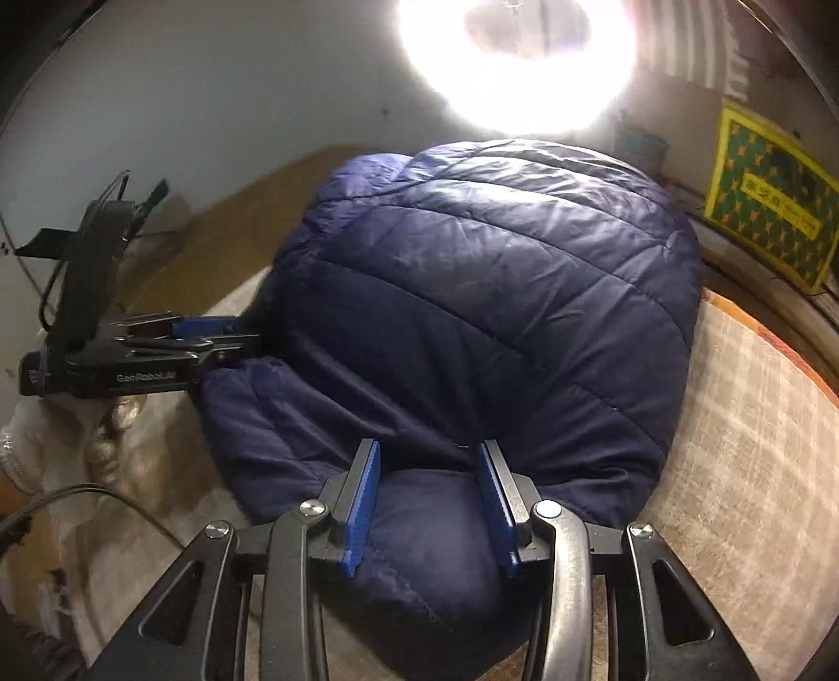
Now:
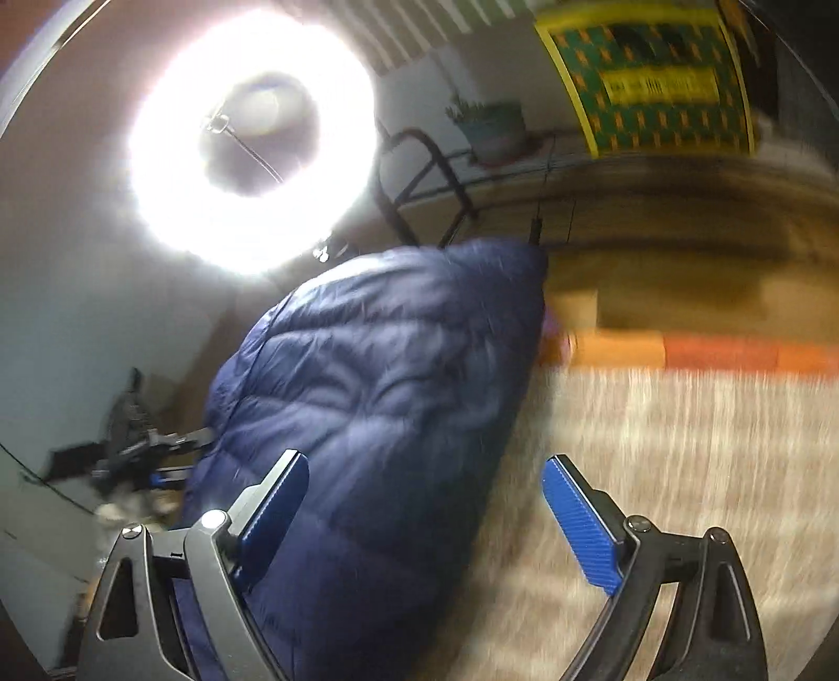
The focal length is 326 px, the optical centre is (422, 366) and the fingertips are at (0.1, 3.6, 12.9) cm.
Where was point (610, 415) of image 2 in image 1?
[729, 356]
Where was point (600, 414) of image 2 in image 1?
[724, 351]
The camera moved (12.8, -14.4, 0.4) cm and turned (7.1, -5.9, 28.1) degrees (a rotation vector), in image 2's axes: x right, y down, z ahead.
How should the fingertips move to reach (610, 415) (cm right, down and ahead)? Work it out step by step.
Match in image 1: (729, 356)
Lens distortion: too large to triangulate
Depth: about 13.8 cm
Right of the camera: about 9.1 cm
Down from the camera: about 2.4 cm
Offset = (right, down, depth) - fingertips = (9.1, 2.4, 13.8) - (0.1, 3.6, 12.9) = (9.0, -1.2, 0.9) cm
Is that point where the fingertips would close? no
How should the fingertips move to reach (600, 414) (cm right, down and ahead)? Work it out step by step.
Match in image 1: (724, 351)
Lens distortion: too large to triangulate
Depth: about 14.2 cm
Right of the camera: about 8.7 cm
Down from the camera: about 2.4 cm
Offset = (right, down, depth) - fingertips = (8.7, 2.4, 14.2) - (0.1, 3.6, 12.9) = (8.6, -1.2, 1.3) cm
Is that point where the fingertips would close? no
